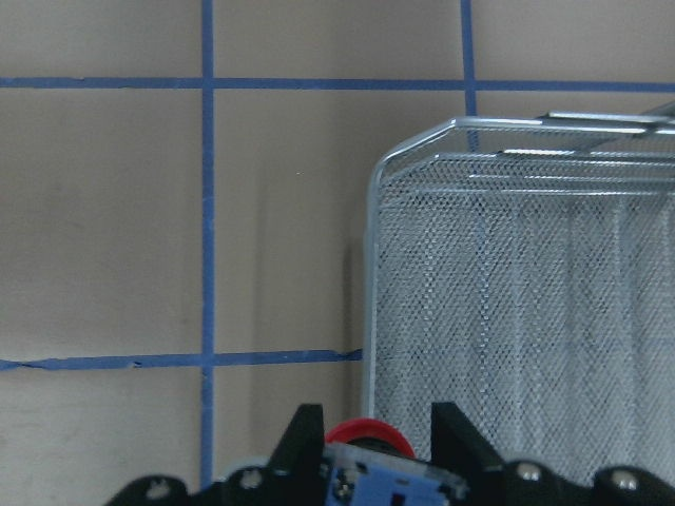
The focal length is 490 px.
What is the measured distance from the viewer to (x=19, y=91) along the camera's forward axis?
1.381 feet

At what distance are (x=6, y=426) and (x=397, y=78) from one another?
0.442 m

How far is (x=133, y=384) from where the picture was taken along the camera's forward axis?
404mm

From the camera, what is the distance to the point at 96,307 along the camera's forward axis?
0.408 m

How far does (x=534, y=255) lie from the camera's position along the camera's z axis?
430 mm

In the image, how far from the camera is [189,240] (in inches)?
16.49

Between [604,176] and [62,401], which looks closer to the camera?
[62,401]

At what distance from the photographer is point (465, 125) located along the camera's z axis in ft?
0.811

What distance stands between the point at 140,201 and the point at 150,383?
15.3 cm

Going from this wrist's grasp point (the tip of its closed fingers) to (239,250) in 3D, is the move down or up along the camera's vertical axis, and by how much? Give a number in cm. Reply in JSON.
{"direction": "up", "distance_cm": 6.0}

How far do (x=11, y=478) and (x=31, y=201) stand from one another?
0.225 metres

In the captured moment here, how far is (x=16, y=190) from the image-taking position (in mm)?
412

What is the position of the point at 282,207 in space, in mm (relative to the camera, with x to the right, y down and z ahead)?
(-50, -40, 427)

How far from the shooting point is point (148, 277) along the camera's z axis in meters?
0.413

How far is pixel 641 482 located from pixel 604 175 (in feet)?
1.323

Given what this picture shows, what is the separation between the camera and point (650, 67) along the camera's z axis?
466 millimetres

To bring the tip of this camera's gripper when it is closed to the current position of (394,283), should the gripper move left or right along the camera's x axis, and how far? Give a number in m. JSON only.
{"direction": "right", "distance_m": 0.036}

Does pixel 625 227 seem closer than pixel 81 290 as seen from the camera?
No

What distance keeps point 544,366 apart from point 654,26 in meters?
0.345

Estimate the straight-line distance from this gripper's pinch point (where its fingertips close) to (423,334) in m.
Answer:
0.265

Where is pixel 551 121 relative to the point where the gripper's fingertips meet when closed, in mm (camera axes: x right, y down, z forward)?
(95, -124, 87)

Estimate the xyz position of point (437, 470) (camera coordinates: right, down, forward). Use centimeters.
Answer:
(2.2, 5.0, 11.3)

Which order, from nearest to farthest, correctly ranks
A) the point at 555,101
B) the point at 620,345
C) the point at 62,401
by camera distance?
the point at 62,401 < the point at 620,345 < the point at 555,101

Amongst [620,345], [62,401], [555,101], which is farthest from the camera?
[555,101]

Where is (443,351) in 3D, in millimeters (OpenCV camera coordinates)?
(88, 84, 417)

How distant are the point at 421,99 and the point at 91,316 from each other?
342 millimetres
